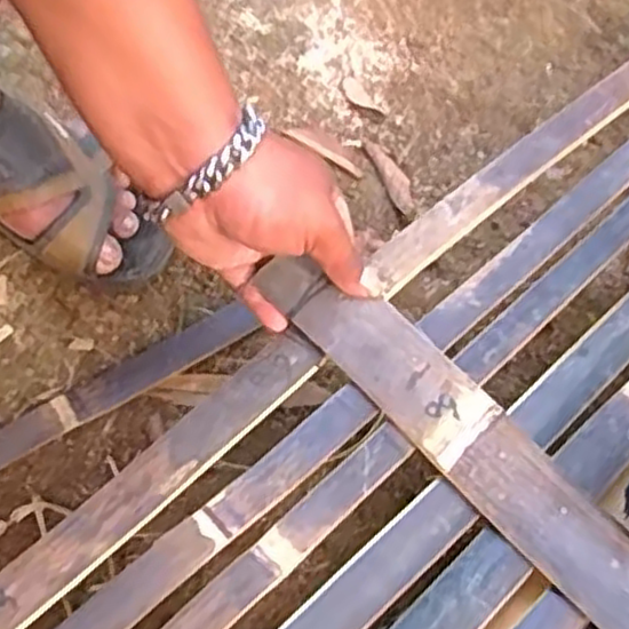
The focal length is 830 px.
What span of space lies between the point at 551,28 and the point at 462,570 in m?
0.507

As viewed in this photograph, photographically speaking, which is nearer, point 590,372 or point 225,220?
point 225,220

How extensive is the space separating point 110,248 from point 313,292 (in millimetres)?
204

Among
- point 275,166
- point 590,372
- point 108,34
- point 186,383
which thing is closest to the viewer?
point 108,34

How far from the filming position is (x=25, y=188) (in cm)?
56.9

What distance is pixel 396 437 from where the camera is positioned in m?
0.438

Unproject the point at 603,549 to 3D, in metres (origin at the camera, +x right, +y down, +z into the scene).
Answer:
(0.145, 0.118, 0.409)

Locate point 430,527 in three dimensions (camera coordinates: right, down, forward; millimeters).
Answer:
(60, 109, 417)

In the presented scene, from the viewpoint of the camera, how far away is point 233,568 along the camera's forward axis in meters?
0.391

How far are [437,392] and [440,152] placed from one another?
0.936 ft

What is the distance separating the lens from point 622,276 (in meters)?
0.615

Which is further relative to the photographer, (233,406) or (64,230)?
(64,230)

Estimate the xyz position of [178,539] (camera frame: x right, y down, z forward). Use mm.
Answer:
(-66, 110, 396)

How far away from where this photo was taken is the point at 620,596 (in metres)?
0.399

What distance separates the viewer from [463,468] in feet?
1.392

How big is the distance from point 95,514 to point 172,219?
5.93 inches

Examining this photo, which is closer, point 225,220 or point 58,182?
point 225,220

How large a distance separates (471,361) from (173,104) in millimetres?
214

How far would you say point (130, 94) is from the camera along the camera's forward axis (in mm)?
377

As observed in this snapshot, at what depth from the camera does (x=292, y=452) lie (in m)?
0.427

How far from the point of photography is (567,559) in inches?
16.02

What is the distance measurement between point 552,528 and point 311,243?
7.46 inches

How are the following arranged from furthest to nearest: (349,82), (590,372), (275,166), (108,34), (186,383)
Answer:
(349,82)
(186,383)
(590,372)
(275,166)
(108,34)
